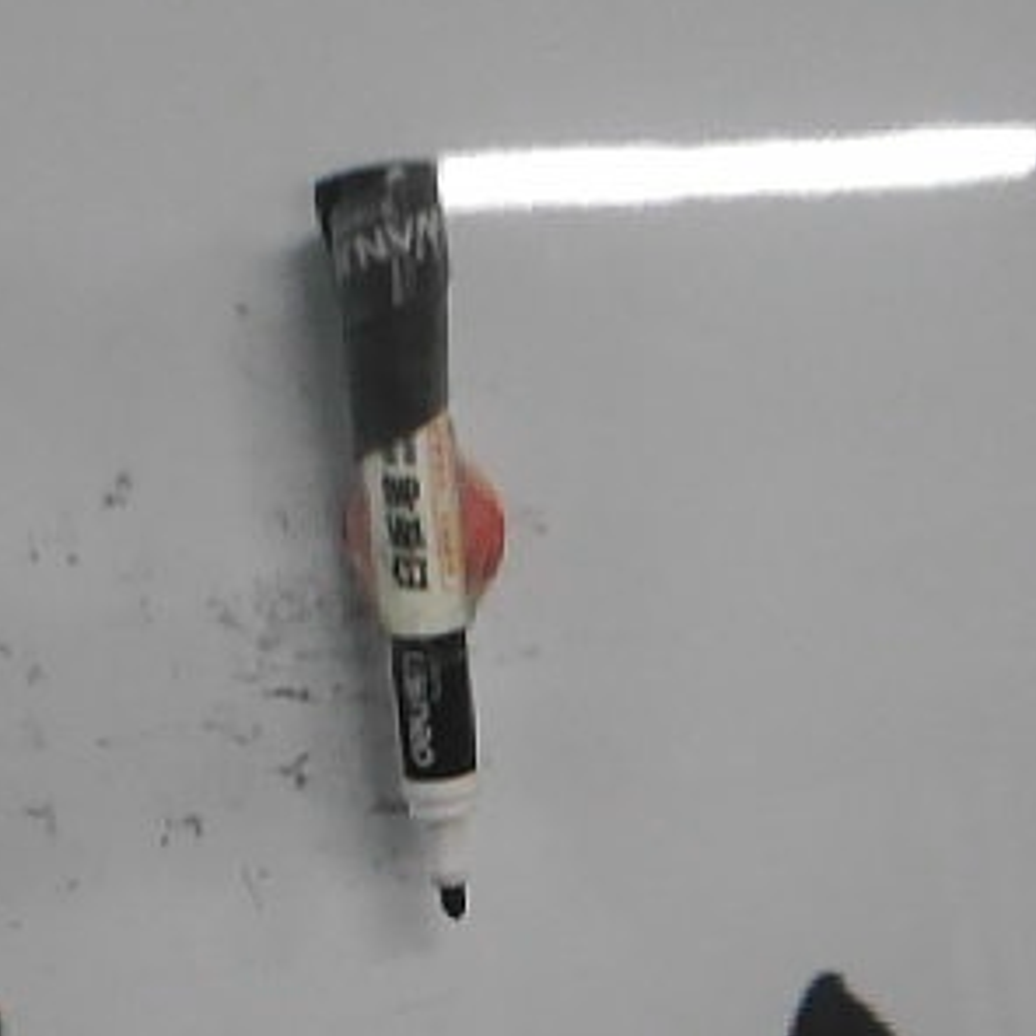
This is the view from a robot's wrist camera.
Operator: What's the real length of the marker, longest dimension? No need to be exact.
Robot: about 12 cm
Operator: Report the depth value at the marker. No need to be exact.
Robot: about 28 cm
